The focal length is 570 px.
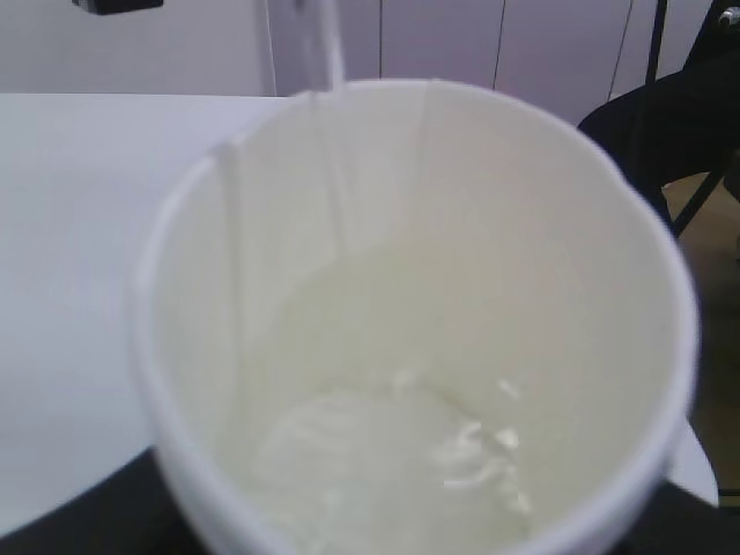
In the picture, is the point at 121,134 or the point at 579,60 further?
the point at 579,60

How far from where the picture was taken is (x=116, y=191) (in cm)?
38.0

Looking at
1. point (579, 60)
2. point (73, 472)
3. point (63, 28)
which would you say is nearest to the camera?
point (73, 472)

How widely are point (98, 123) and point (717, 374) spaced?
1.362 metres

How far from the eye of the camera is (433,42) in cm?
171.4

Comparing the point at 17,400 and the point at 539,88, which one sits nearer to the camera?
the point at 17,400

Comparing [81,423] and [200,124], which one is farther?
[200,124]

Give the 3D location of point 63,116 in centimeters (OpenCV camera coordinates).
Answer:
(-25.3, -11.7, 47.2)

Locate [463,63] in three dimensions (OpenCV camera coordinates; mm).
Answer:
(284, -597, 1743)

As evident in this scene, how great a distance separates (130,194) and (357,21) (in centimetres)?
147.4

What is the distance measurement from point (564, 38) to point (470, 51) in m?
0.273

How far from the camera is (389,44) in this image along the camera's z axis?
67.87 inches

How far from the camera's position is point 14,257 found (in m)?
0.311

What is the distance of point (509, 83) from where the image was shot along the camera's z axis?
1.768 m

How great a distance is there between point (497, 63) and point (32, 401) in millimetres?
1721

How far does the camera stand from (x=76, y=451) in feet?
0.708

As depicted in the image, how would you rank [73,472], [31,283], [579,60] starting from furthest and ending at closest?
[579,60] > [31,283] > [73,472]

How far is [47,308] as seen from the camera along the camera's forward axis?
279 mm

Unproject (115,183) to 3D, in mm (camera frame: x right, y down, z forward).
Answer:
(-173, -51, 388)

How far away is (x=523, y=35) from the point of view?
5.516 feet

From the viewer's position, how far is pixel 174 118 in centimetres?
47.7

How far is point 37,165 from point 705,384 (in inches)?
53.38

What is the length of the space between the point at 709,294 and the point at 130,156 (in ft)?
5.156
